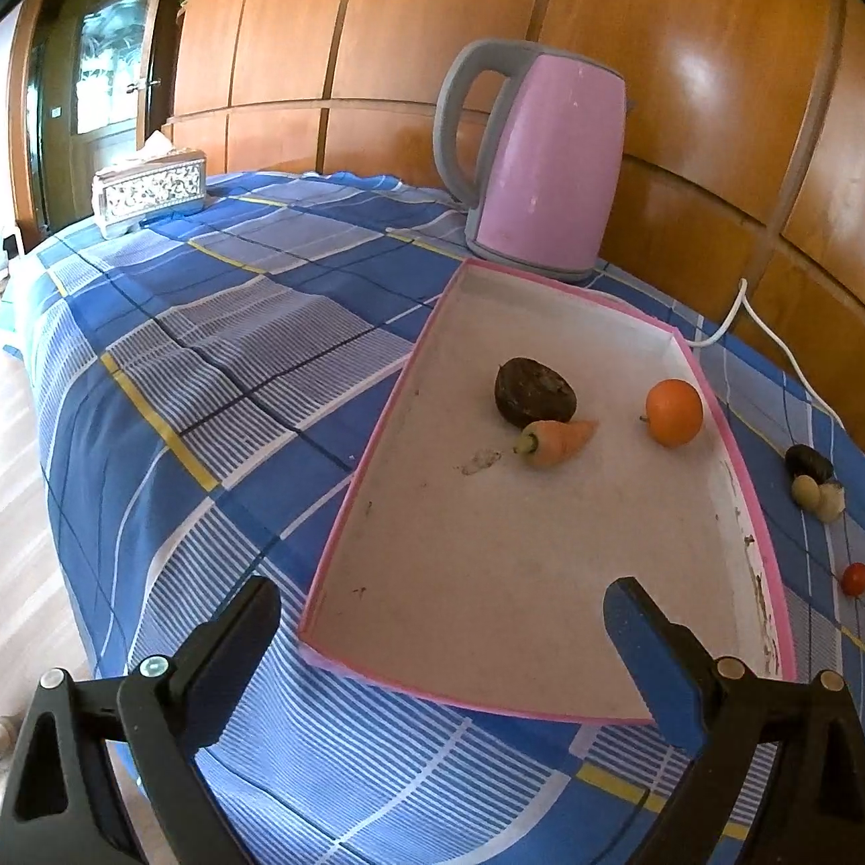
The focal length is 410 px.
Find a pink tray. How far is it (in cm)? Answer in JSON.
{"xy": [457, 587], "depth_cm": 14.8}
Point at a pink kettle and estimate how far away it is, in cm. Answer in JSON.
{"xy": [546, 172], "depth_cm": 30.3}
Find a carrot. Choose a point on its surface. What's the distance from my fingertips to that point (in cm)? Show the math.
Where the fingertips would meet: pixel (440, 567), depth ≈ 13.1 cm
Carrot: pixel (546, 442), depth ≈ 18.0 cm
Forward = object depth - fingertip depth = 18.0 - 13.1 = 4.9 cm
Right of the fingertips ≈ 4.7 cm
Down from the fingertips ≈ -4.3 cm
Straight-line distance = √(forward² + right² + down²) = √(4.9² + 4.7² + (-4.3)²) = 8.0 cm
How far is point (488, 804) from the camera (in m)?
0.103
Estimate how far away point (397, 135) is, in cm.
53.9
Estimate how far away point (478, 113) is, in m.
0.447
